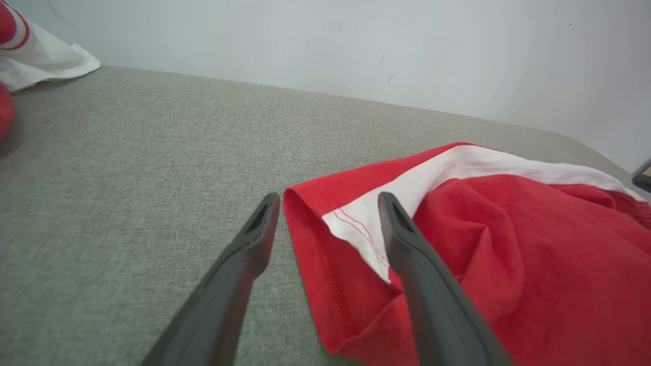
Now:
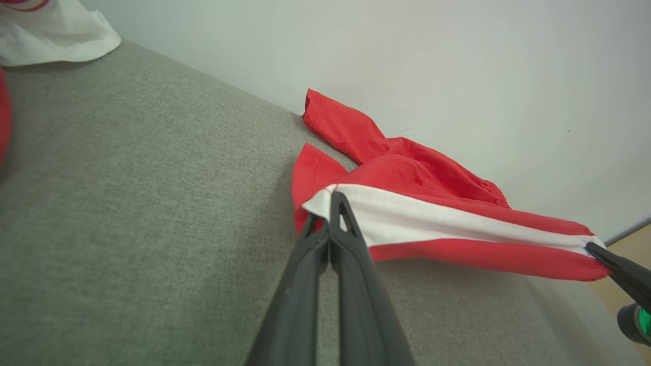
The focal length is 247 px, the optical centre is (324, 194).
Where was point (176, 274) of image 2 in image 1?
[183, 180]
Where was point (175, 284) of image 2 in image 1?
[182, 186]
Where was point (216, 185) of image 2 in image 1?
[212, 133]
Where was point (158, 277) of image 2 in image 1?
[171, 182]
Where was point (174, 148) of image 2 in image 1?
[179, 118]
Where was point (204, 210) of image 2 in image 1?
[202, 147]
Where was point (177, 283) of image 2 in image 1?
[184, 185]
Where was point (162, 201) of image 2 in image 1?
[172, 146]
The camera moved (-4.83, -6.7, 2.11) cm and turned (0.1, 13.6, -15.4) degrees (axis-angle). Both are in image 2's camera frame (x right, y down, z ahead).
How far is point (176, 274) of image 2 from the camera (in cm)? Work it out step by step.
In image 1: (183, 180)
Lens distortion: small
Corrected for the turn = (183, 180) rotated by (-0.1, -13.6, 15.4) degrees = (103, 125)
Disparity in y = 125 - 274 = -149 px
Pixels from centre = 125 - 194 = -69 px
Depth = (focal length × move down - pixels from centre × move ahead) / disparity = (247 × (-6.7) - (-69) × 2.11) / (-149) = (-1654.9 - (-145.59)) / (-149) = -1509.31 / (-149) = 10.1 cm
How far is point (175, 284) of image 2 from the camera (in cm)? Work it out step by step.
In image 1: (182, 186)
Lens distortion: small
Corrected for the turn = (182, 186) rotated by (-0.1, -13.6, 15.4) degrees = (100, 132)
Disparity in y = 132 - 284 = -152 px
Pixels from centre = 132 - 194 = -62 px
Depth = (focal length × move down - pixels from centre × move ahead) / disparity = (247 × (-6.7) - (-62) × 2.11) / (-152) = (-1654.9 - (-130.82)) / (-152) = -1524.08 / (-152) = 10.0 cm
